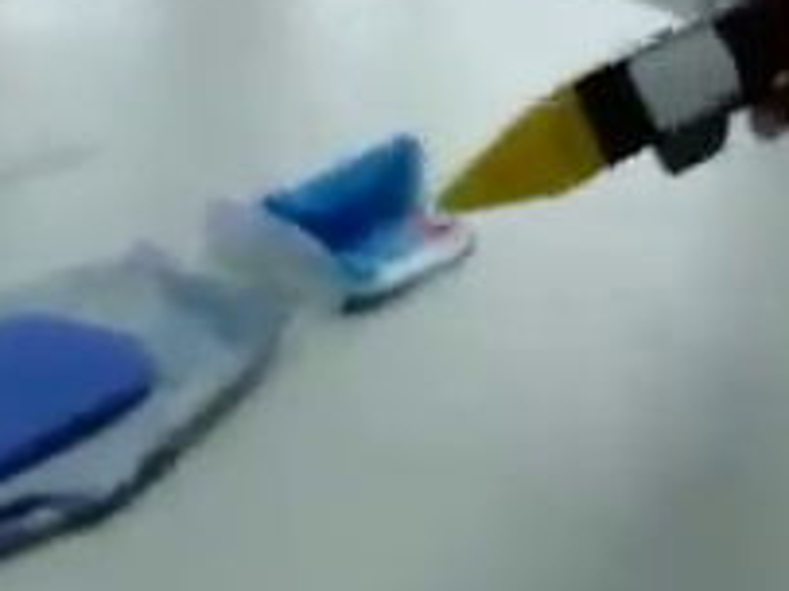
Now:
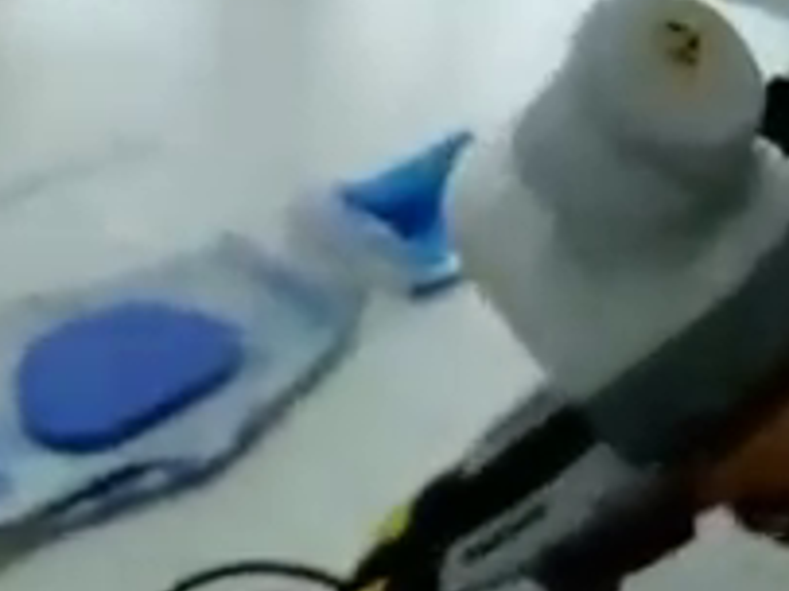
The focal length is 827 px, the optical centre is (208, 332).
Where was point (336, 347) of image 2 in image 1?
[254, 369]
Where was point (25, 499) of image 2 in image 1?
out of view
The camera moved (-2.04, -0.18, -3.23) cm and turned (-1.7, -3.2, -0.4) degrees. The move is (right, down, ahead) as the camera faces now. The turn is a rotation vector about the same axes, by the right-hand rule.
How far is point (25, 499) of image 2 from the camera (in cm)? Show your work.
Match in image 1: out of view, so can't triangulate
Depth by eye: about 28.2 cm
